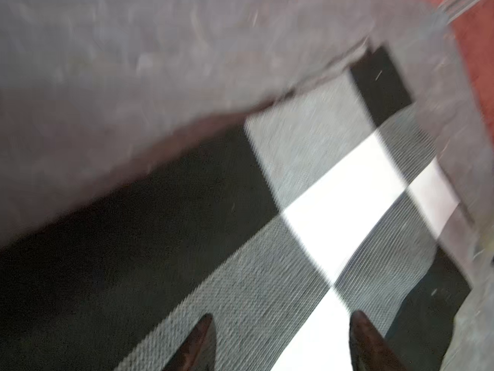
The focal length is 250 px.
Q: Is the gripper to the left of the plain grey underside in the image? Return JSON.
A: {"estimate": false}
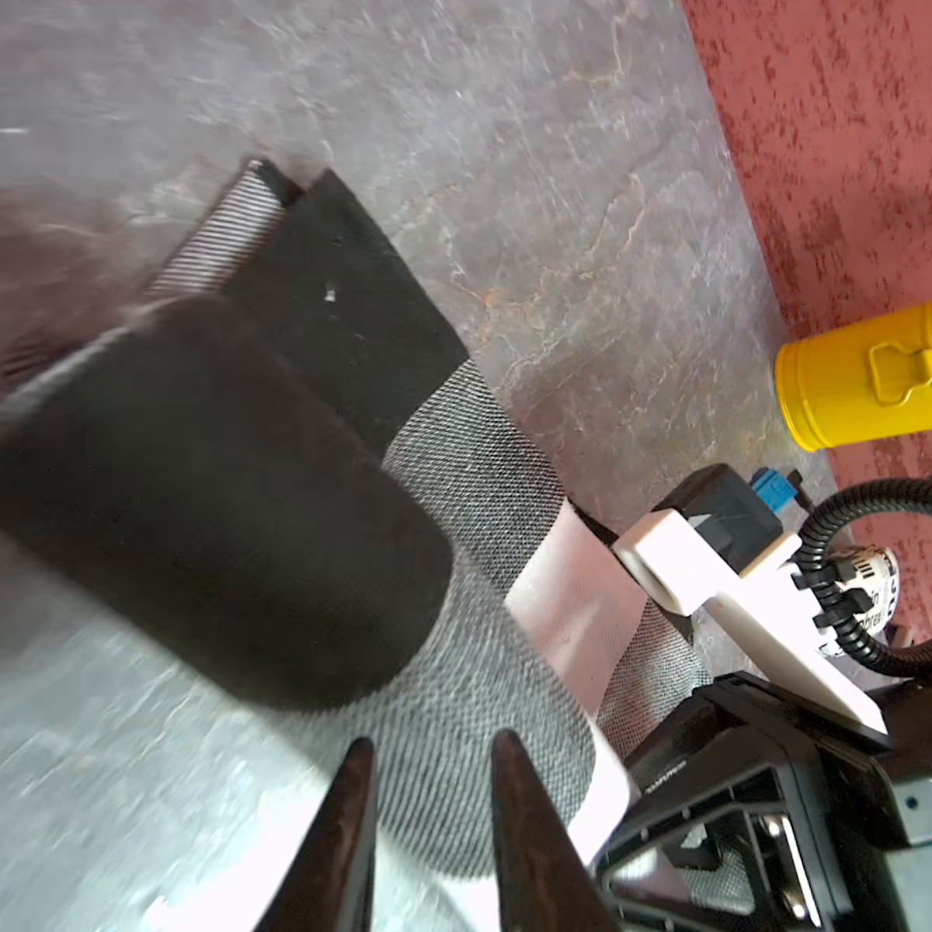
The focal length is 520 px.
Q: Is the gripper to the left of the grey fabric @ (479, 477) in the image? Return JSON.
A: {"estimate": true}
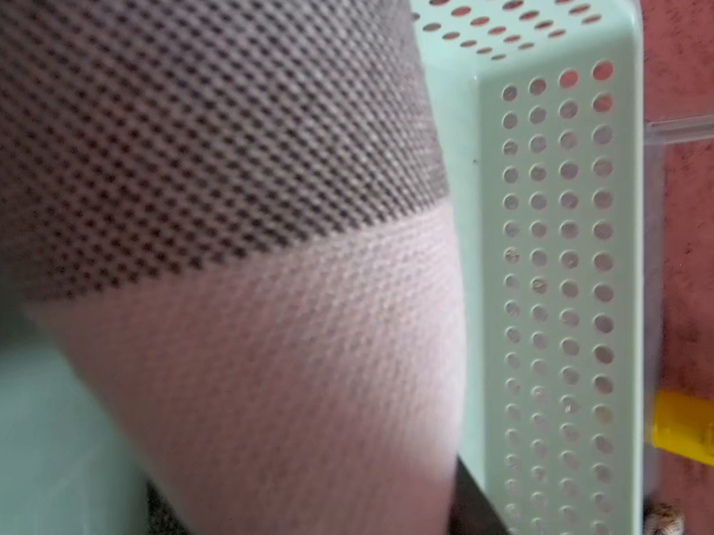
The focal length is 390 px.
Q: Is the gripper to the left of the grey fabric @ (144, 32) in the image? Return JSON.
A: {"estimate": false}
